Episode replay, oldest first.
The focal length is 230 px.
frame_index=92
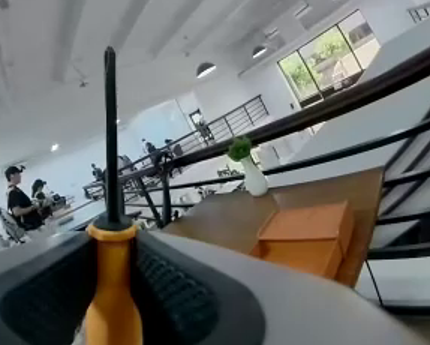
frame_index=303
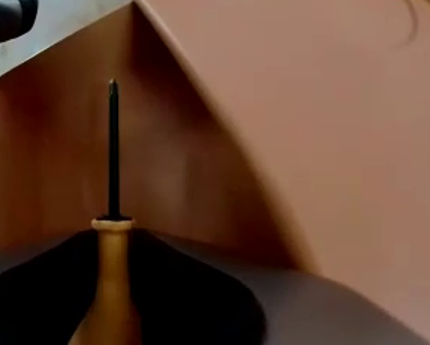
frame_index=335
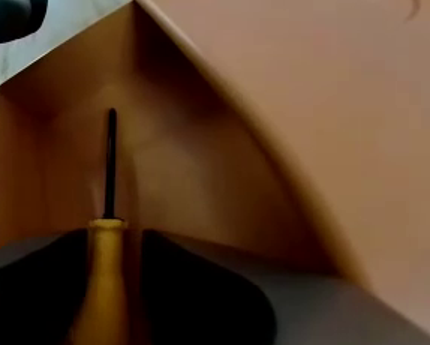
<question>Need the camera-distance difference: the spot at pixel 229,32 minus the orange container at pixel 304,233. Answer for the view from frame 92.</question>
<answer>about 6.14 m</answer>
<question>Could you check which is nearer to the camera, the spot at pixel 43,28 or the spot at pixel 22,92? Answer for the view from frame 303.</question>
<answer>the spot at pixel 22,92</answer>
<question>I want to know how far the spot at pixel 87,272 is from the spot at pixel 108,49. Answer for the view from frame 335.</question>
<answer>about 0.13 m</answer>
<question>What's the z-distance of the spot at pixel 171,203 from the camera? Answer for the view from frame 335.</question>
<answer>about 0.12 m</answer>
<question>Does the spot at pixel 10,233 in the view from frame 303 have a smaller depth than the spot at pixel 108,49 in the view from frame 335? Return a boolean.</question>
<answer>true</answer>
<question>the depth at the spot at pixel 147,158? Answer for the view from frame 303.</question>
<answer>about 0.14 m</answer>
